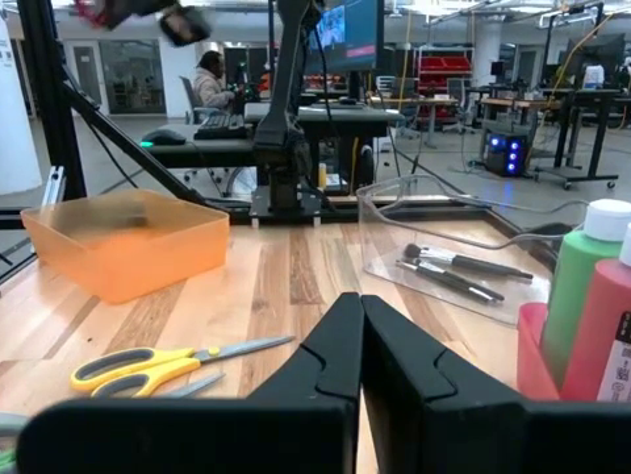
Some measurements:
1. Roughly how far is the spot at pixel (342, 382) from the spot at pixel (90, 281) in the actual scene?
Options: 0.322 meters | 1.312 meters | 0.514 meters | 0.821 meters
0.514 meters
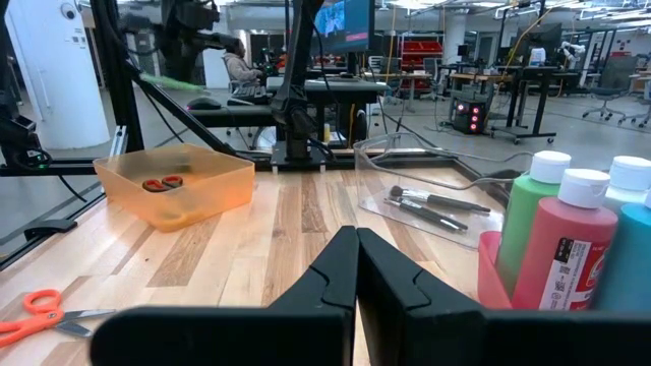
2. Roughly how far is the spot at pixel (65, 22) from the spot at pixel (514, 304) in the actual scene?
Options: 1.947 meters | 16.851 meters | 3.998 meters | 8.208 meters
3.998 meters
